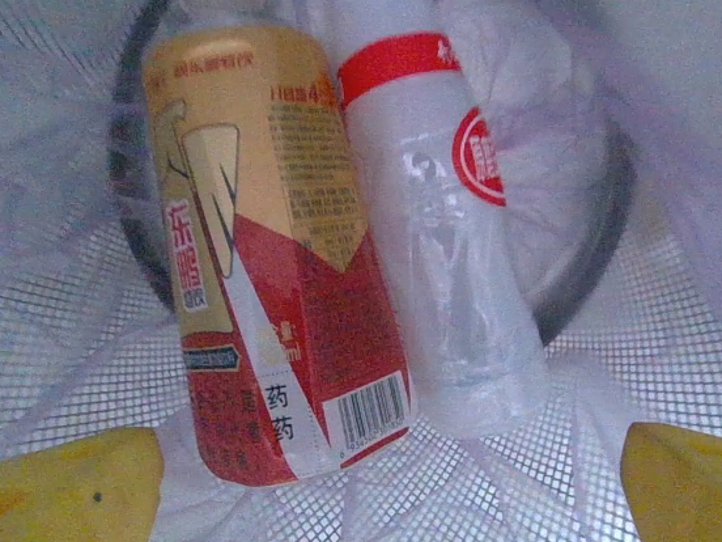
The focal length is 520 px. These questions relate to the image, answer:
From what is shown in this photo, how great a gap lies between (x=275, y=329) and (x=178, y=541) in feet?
0.208

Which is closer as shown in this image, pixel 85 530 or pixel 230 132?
pixel 85 530

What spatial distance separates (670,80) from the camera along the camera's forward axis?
0.681 ft

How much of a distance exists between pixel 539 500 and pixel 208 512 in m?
0.104

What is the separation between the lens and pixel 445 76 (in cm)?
17.3

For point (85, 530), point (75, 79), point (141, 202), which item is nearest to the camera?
point (85, 530)

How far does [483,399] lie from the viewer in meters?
0.182

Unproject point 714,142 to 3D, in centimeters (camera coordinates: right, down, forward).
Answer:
(15.2, -5.5, 21.2)

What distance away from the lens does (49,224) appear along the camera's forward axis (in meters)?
0.172

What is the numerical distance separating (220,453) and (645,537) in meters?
0.118

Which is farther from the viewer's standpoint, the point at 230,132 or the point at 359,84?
the point at 359,84

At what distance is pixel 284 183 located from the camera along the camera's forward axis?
0.154m

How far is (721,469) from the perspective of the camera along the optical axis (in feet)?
0.225

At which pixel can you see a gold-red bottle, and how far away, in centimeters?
(271, 261), 15.1 centimeters

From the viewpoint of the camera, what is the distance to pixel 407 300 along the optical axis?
0.186 m

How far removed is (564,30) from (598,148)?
5.1 centimetres

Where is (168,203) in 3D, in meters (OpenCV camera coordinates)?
(-0.061, -0.021, 0.164)

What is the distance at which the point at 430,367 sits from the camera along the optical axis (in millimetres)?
186

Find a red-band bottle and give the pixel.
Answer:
(433, 261)
